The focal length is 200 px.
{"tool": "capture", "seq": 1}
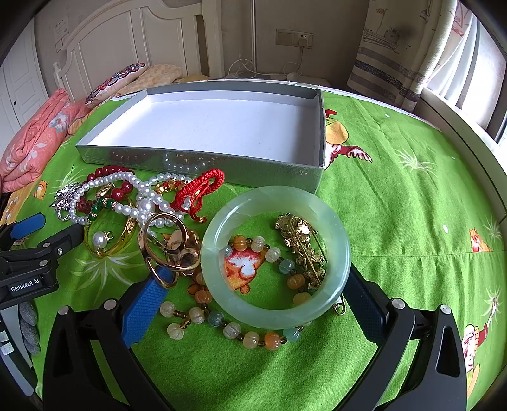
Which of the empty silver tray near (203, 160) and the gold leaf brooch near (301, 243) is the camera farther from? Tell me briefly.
The empty silver tray, I'd say.
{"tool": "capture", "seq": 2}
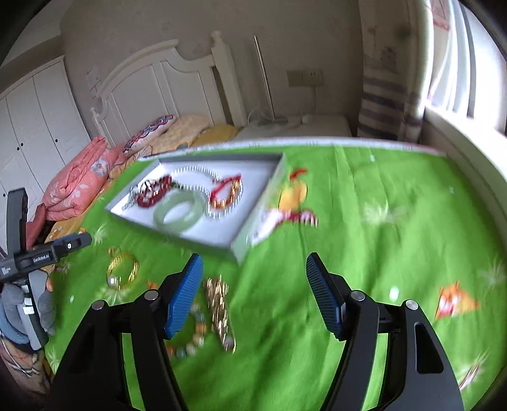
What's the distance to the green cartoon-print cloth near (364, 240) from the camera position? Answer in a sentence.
That's 17.3 cm.
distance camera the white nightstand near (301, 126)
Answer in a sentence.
It's about 79.1 cm away.
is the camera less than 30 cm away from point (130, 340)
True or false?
true
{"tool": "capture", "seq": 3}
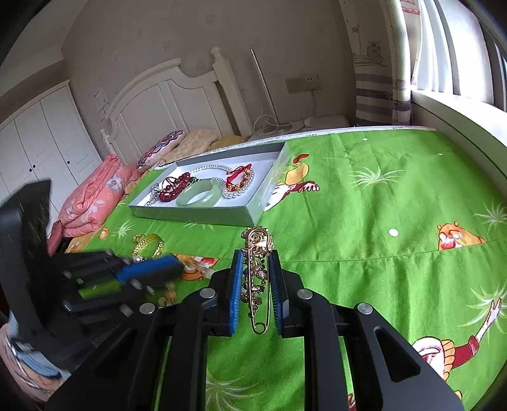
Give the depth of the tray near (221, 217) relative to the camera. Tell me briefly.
Maybe 23.3 cm.
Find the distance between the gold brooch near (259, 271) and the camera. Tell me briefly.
Looks like 11.6 cm.
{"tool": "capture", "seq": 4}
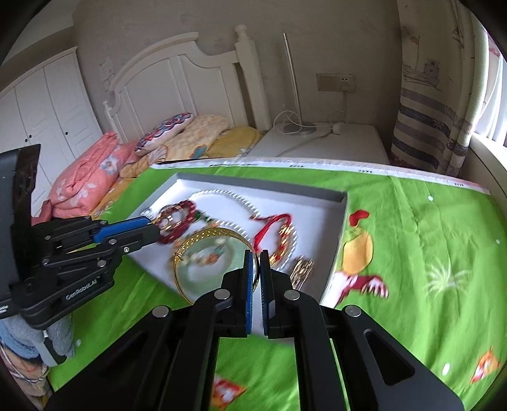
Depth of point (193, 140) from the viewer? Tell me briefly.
83.6 cm, roughly.
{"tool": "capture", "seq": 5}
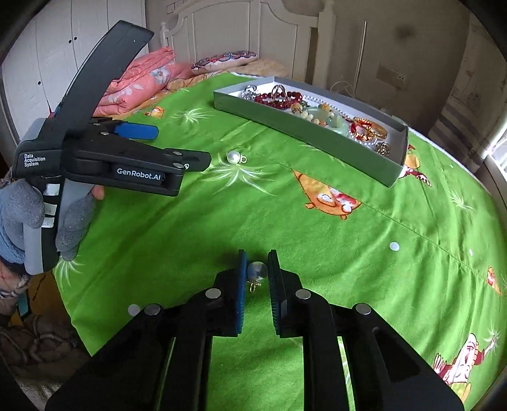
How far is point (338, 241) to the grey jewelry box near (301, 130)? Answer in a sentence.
My estimate is 14.2 cm.
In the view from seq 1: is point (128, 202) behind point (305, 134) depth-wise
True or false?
false
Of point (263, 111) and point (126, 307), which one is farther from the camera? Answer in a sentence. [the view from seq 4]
Point (263, 111) is the farther one.
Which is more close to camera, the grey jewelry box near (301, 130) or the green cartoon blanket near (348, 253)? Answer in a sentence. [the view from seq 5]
It looks like the green cartoon blanket is nearer.
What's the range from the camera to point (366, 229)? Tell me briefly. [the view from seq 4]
Roughly 19.8 cm from the viewpoint.
